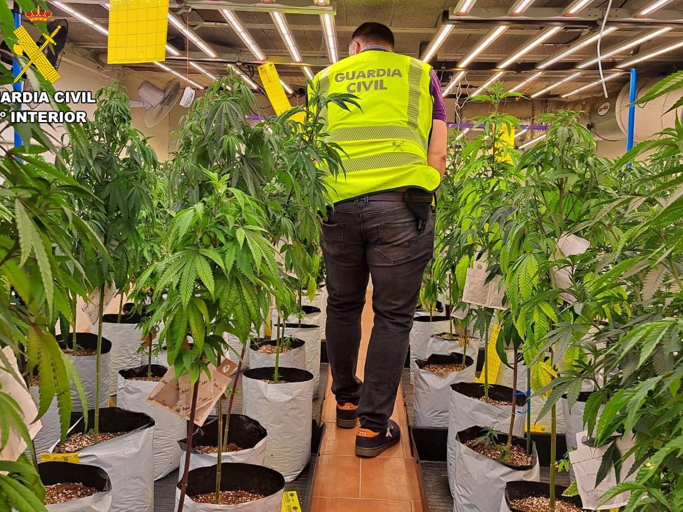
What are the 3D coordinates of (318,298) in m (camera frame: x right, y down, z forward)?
(-0.19, 0.36, 4.94)

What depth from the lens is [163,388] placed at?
4.80 ft

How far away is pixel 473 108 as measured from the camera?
1439 centimetres

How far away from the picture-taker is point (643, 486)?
0.75 metres

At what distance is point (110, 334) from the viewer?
9.90 feet

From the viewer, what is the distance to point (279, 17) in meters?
5.90

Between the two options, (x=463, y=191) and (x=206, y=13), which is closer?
(x=463, y=191)

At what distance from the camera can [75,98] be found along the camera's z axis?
2.08 m

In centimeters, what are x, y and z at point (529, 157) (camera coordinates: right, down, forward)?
(49, -26, 156)

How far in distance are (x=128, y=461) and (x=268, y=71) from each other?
3.71 metres

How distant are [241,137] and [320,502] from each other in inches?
54.5

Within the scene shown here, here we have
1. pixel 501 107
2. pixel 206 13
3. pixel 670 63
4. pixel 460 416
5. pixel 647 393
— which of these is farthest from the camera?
pixel 501 107

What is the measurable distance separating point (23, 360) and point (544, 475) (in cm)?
195

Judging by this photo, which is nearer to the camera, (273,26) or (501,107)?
(273,26)

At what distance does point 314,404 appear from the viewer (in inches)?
121

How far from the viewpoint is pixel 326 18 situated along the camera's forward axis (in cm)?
588

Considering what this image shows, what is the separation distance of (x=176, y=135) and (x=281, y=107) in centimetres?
267

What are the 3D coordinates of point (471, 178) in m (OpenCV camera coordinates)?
(0.49, -0.29, 2.27)

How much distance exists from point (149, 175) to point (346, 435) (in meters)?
1.52

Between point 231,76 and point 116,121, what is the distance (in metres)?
0.51

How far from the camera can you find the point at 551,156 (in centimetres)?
152

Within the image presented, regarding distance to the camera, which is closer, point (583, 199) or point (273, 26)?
point (583, 199)

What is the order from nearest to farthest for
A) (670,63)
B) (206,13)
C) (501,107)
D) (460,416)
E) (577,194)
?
(577,194) → (460,416) → (206,13) → (670,63) → (501,107)
